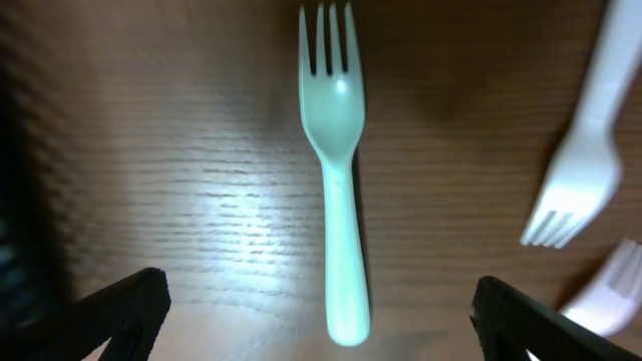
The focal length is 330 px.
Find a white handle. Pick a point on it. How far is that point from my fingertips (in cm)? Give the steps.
Where the fingertips would meet: pixel (317, 298), depth ≈ 9.5 cm
White handle: pixel (346, 287), depth ≈ 15.8 cm
Forward = object depth − fingertip depth = 15.8 − 9.5 = 6.3 cm
Right of the fingertips ≈ 1.4 cm
Down from the fingertips ≈ 1.8 cm
Straight-line distance = √(forward² + right² + down²) = √(6.3² + 1.4² + 1.8²) = 6.7 cm
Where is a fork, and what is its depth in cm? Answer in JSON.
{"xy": [585, 168], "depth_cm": 13.0}
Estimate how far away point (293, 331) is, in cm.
17.8
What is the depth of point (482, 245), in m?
0.16
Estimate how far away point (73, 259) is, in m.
0.17
